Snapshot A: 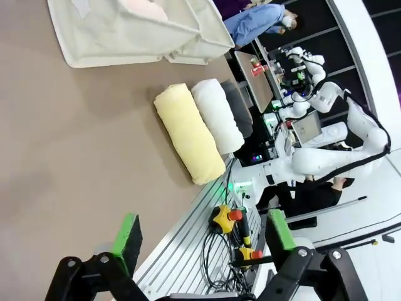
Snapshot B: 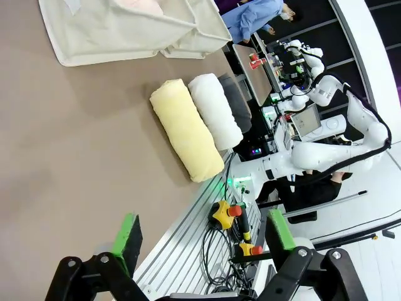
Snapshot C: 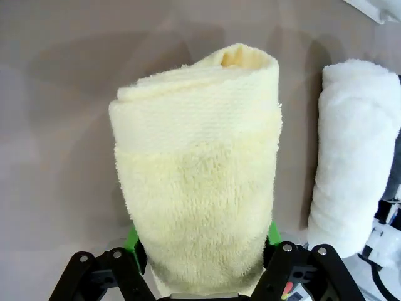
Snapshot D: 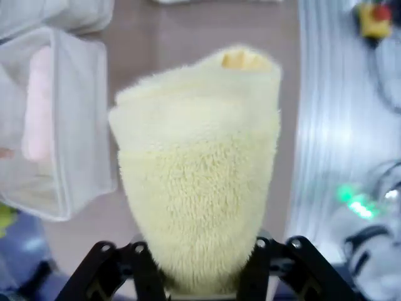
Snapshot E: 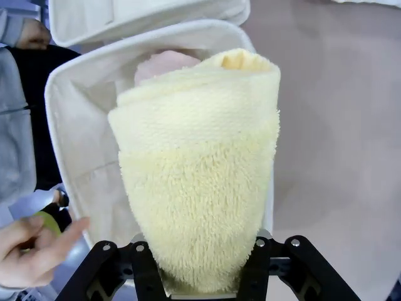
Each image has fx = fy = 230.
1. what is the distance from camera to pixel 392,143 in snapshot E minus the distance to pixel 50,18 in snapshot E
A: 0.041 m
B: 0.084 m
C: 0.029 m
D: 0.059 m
D
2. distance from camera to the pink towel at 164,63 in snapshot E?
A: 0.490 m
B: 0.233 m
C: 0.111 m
B
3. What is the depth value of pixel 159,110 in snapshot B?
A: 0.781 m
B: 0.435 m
B
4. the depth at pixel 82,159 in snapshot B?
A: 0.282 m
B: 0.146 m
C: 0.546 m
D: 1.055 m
A
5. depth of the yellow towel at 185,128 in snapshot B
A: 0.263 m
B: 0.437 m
B
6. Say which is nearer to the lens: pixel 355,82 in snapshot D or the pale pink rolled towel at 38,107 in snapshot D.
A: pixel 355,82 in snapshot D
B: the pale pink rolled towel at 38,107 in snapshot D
B
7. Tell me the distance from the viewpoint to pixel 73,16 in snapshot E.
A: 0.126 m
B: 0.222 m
B
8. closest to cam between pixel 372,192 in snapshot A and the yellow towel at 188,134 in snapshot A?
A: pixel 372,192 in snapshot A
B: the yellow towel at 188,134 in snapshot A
B
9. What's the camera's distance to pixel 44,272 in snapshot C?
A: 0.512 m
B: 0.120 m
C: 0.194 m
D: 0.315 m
B
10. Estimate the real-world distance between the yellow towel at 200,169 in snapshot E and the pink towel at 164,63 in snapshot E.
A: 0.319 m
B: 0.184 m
B
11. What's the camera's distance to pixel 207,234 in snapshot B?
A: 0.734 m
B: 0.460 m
A
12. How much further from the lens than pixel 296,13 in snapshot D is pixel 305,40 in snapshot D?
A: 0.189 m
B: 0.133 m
B
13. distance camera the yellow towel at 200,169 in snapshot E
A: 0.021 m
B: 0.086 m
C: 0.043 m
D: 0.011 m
B
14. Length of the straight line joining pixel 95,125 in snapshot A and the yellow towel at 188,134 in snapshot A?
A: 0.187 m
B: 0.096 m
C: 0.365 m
A
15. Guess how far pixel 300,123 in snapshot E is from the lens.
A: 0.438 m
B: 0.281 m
B
